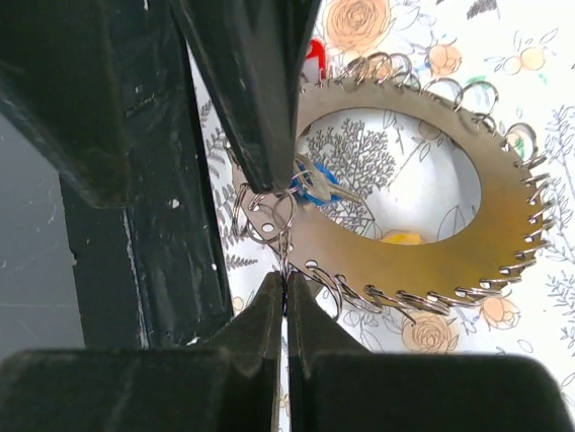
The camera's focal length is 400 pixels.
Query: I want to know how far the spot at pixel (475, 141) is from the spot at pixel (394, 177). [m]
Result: 0.046 m
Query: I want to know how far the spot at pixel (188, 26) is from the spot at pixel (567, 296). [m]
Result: 0.216 m
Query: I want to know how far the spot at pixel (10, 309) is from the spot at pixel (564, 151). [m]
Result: 0.398 m
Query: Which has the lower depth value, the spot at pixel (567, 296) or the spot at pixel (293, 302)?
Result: the spot at pixel (293, 302)
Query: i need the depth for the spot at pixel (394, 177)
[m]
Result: 0.227 m
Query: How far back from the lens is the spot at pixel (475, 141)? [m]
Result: 0.203 m
